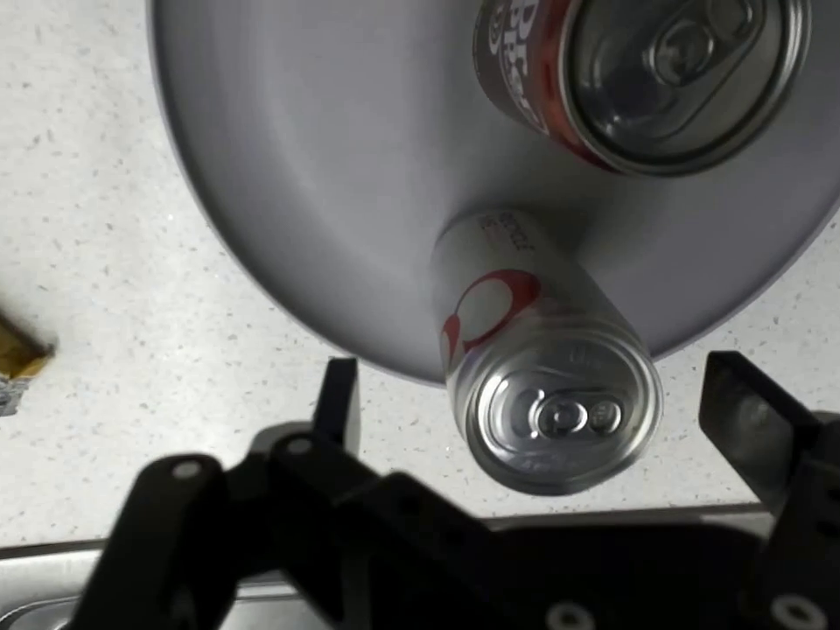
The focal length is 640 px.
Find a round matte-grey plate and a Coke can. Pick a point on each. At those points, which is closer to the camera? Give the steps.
Round matte-grey plate: at (345, 138), depth: about 23.9 cm
Coke can: at (555, 388), depth: about 16.6 cm
Depths: 16.6 < 23.9
Answer: Coke can
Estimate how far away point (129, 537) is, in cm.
8.9
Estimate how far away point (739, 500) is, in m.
0.332
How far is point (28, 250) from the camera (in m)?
0.250
